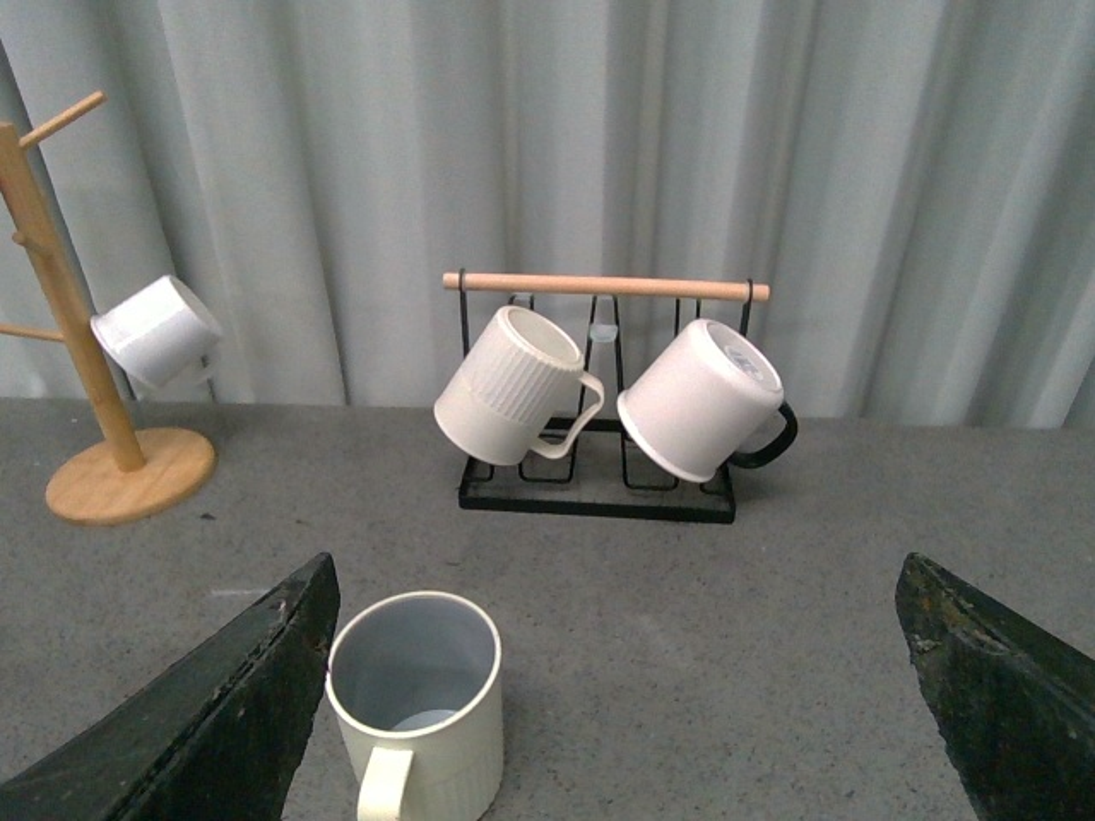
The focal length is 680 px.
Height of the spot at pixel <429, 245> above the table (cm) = 17
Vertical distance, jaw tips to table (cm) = 28
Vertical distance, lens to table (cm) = 35
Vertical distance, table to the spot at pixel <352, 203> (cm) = 21
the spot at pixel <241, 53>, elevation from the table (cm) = 33
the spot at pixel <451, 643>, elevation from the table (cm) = 6
